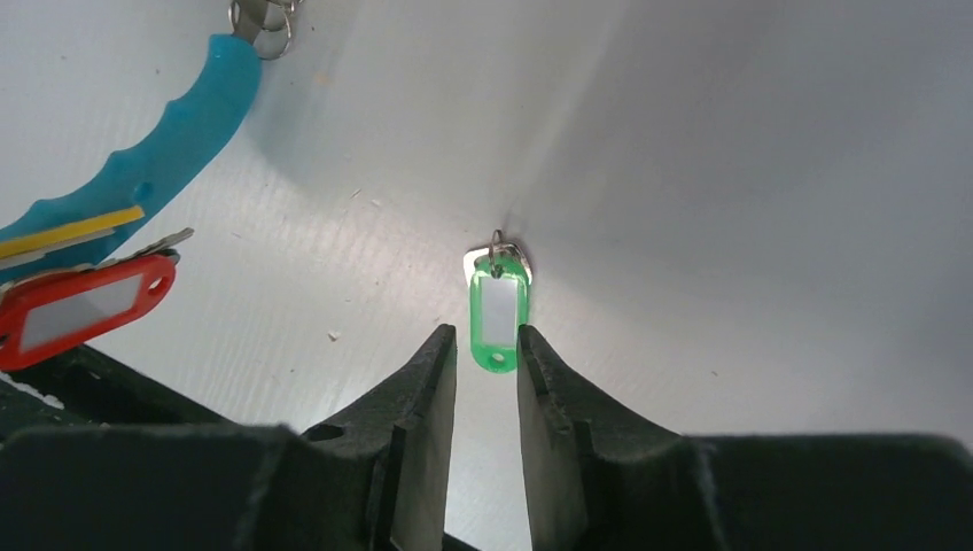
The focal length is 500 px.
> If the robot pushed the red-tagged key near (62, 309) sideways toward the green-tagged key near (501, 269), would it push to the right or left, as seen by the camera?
right
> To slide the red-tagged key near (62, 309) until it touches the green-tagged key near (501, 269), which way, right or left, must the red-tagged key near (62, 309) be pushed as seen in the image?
right
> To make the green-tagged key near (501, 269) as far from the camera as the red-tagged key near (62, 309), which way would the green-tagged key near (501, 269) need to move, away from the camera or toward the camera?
toward the camera
